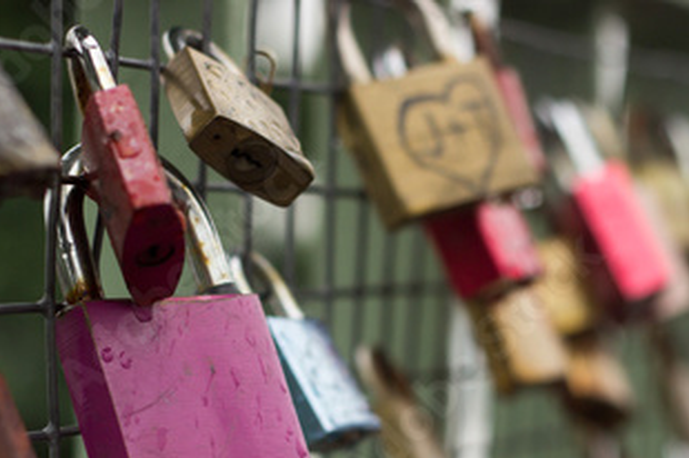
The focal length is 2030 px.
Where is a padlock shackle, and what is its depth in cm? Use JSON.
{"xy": [85, 65], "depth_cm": 41.2}
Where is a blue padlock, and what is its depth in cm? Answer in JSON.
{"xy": [312, 367], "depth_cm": 46.4}
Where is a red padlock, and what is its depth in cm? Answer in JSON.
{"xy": [125, 176], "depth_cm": 38.3}
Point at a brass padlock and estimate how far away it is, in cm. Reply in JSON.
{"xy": [232, 121], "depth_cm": 41.1}
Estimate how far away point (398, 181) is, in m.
0.499
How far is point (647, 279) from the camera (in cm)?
62.2
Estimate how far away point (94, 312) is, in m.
0.400
